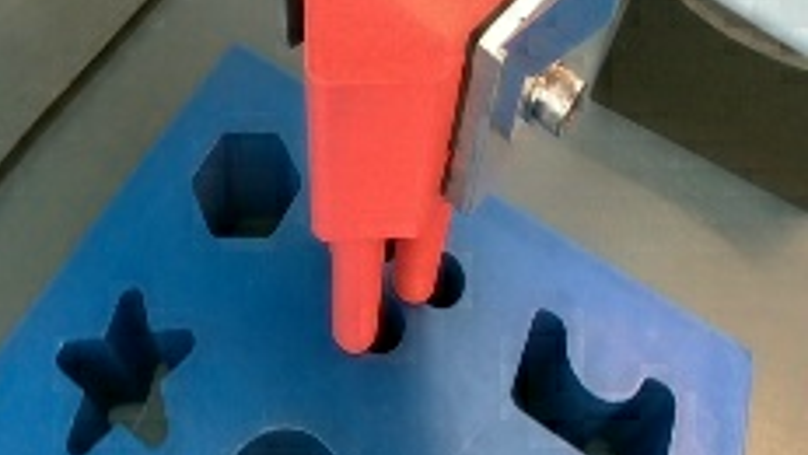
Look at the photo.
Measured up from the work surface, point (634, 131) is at 0 cm.
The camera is 22 cm above the work surface.
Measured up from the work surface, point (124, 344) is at 4 cm.
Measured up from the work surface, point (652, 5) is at 6 cm.
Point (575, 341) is 5 cm above the work surface.
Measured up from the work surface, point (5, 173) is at 0 cm.
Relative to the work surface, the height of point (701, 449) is 5 cm.
